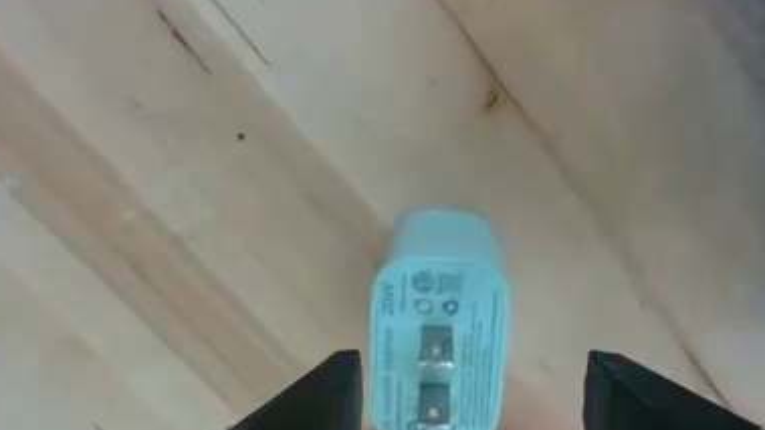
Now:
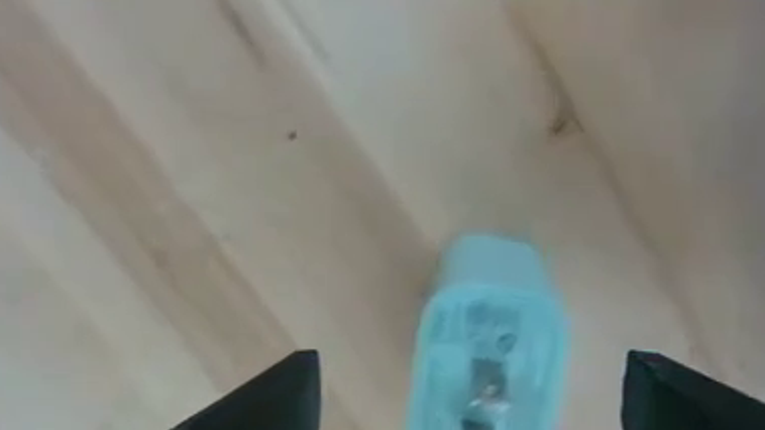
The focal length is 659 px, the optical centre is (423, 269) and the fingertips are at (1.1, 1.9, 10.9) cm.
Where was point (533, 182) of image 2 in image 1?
[473, 155]
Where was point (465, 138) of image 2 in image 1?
[404, 120]
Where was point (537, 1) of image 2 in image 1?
out of view
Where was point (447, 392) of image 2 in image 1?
[402, 358]
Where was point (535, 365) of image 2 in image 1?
[480, 325]
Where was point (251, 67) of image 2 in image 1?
[195, 76]
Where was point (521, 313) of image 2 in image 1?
[462, 279]
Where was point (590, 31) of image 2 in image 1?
[511, 8]
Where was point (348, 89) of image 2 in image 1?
[288, 87]
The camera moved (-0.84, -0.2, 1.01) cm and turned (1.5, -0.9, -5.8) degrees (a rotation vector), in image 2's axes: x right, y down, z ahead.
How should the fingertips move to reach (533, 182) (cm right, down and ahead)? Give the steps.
Same point in image 1: (473, 155)
Lens distortion: small
With the camera's turn undone = (473, 155) rotated by (-1.5, 0.9, 5.8) degrees = (494, 179)
Parallax in x = 494 - 533 = -39 px
Pixels from centre = 494 - 423 = 71 px
Depth = (focal length * move right - pixels from centre * move ahead) / parallax = (659 * (-0.84) - 71 * 1.01) / (-39) = (-553.56 - 71.71) / (-39) = -625.27 / (-39) = 16.0 cm
Right of the camera = (x - centre x) * depth / focal length = (533 - 423) * 16.0 / 659 = 2.7 cm
Down from the camera = (y - centre y) * depth / focal length = (182 - 269) * 16.0 / 659 = -2.1 cm
Offset = (right, down, depth) - fingertips = (2.7, -2.1, 16.0) - (1.1, 1.9, 10.9) = (1.6, -4.0, 5.1) cm
Between the fingers? no
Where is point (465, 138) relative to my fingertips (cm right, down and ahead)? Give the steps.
Same point in image 1: (404, 120)
Lens distortion: small
With the camera's turn undone = (404, 120) rotated by (-1.5, 0.9, 5.8) degrees = (429, 137)
Parallax in x = 429 - 465 = -36 px
Pixels from centre = 429 - 423 = 6 px
Depth = (focal length * move right - pixels from centre * move ahead) / parallax = (659 * (-0.84) - 6 * 1.01) / (-36) = (-553.56 - 6.06) / (-36) = -559.62 / (-36) = 15.5 cm
Right of the camera = (x - centre x) * depth / focal length = (465 - 423) * 15.5 / 659 = 1.0 cm
Down from the camera = (y - centre y) * depth / focal length = (138 - 269) * 15.5 / 659 = -3.1 cm
Offset = (right, down, depth) - fingertips = (1.0, -3.1, 15.5) - (1.1, 1.9, 10.9) = (-0.1, -5.0, 4.6) cm
Between the fingers? no
